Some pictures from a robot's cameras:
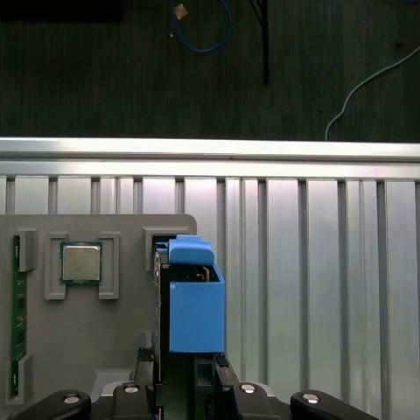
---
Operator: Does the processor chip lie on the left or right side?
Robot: Left
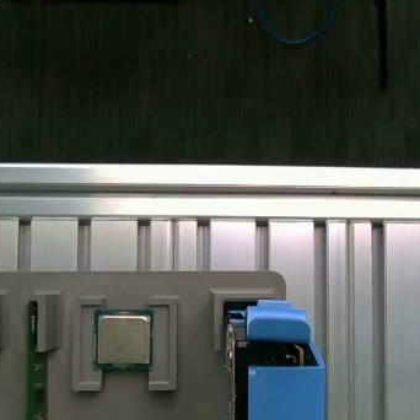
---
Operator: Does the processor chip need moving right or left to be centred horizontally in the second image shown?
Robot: Right
